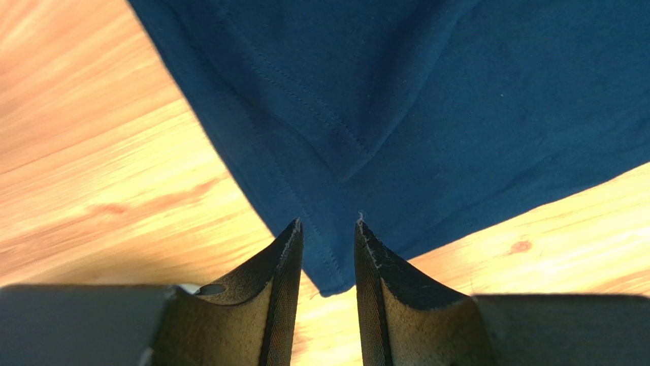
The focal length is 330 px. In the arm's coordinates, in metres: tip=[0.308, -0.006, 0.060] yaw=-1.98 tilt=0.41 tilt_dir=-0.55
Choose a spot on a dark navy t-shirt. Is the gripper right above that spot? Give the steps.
Dark navy t-shirt: pixel (427, 115)
Going straight down, the gripper lands at: (323, 176)
Error right in the image ≈ 0.058 m
Error up in the image ≈ 0.037 m
Image right, in the arm's axes = (cos(yaw), sin(yaw)) = (cos(-1.98), sin(-1.98)) = (-0.398, -0.917)
Image up, in the arm's axes = (-sin(yaw), cos(yaw)) = (0.917, -0.398)
Move = error right × image right + error up × image up = 0.058 × (-0.398, -0.917) + 0.037 × (0.917, -0.398) = (0.011, -0.068) m
Target = tip + move = (0.308, -0.006) + (0.011, -0.068) = (0.319, -0.074) m
Length of the move = √(0.011² + (-0.068)²) = 0.069 m
Lined up (within 0.02 m)? 0.069 ≥ 0.02, so no
